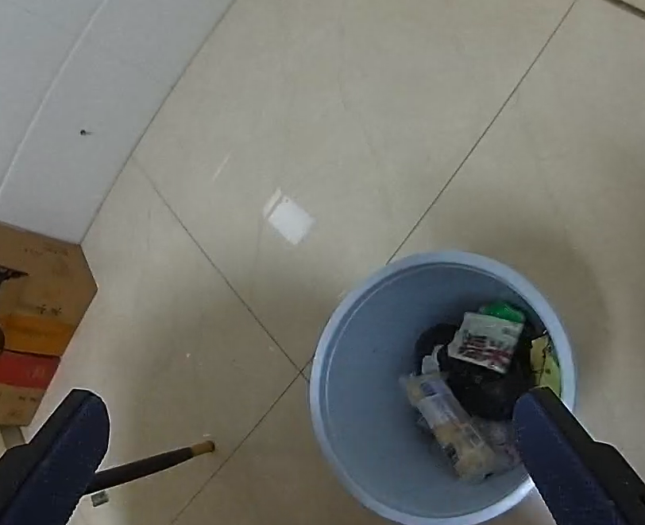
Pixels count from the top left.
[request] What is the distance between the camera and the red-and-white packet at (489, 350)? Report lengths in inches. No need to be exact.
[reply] Approximately 20in.
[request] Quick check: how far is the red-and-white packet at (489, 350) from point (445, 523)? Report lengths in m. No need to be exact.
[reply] Approximately 0.20m.
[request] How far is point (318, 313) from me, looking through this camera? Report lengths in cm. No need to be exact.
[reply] Approximately 79cm.
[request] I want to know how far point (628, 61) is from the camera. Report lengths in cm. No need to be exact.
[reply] Approximately 59cm.
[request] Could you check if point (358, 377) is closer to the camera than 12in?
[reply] No.
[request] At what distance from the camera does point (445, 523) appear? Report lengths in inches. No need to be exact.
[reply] Approximately 14in.
